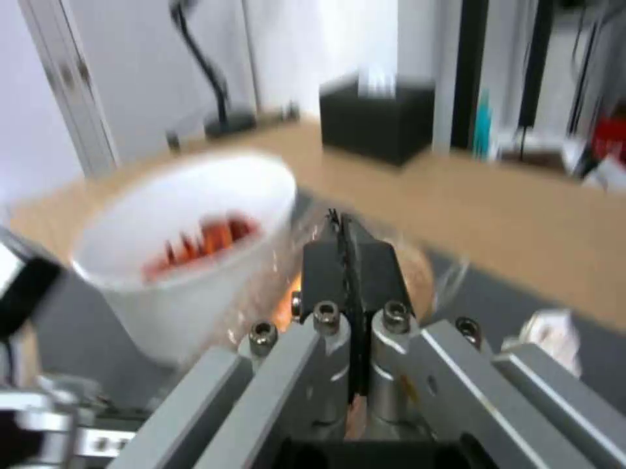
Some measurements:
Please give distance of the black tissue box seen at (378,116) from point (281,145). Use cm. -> 26.4
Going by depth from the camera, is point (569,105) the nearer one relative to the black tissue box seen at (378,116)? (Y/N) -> N
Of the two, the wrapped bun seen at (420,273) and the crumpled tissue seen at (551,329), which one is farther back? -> wrapped bun
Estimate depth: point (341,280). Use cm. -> 10.9
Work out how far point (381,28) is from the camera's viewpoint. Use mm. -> 670
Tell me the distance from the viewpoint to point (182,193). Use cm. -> 44.4
